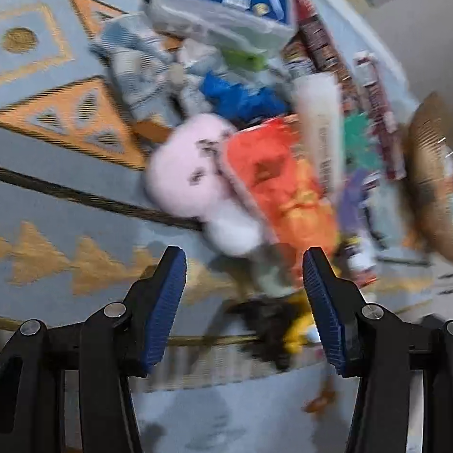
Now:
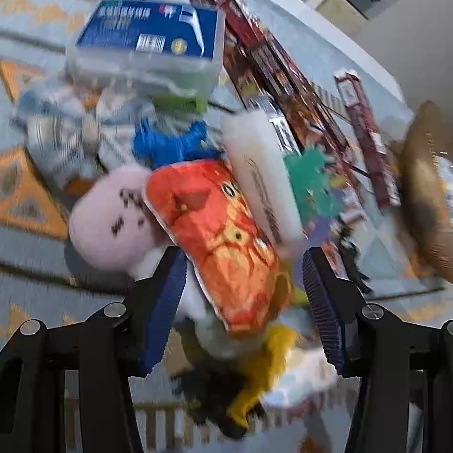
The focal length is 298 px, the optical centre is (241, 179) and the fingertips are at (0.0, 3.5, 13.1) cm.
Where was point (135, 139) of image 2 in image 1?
[205, 83]
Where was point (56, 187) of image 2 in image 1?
[134, 119]
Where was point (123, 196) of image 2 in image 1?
[203, 145]
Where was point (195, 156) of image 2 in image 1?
[265, 110]
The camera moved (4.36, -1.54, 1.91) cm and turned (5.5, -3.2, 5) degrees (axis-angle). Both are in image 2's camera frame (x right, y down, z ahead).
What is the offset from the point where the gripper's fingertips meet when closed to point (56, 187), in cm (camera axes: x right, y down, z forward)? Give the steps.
Same point in image 1: (134, 119)
Lens distortion: too large to triangulate
Estimated depth ~ 12.6 cm
Right of the camera ~ -9.1 cm
Down from the camera ~ 0.4 cm
Offset = (right, down, depth) - fingertips = (-9.1, 0.4, 12.6) - (0.0, 3.5, 13.1) = (-9.1, -3.1, -0.5) cm
Between the fingers? no
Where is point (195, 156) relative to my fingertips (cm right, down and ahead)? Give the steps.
Same point in image 1: (265, 110)
Lens distortion: small
Corrected for the turn = (265, 110) rotated by (-5.5, 3.2, -5) degrees = (276, 137)
Disparity in x = 276 - 195 = 81 px
Pixels from centre = 276 - 241 = 35 px
Depth = (focal length * move right - pixels from centre * move ahead) / disparity = (298 * 4.36 - 35 * 1.91) / 81 = (1299.28 - 66.85) / 81 = 1232.43 / 81 = 15.2 cm
Right of the camera = (x - centre x) * depth / focal length = (195 - 241) * 15.2 / 298 = -2.3 cm
Down from the camera = (y - centre y) * depth / focal length = (156 - 179) * 15.2 / 298 = -1.2 cm
Offset = (right, down, depth) - fingertips = (-2.3, -1.2, 15.2) - (0.0, 3.5, 13.1) = (-2.3, -4.7, 2.1) cm
Between the fingers? no
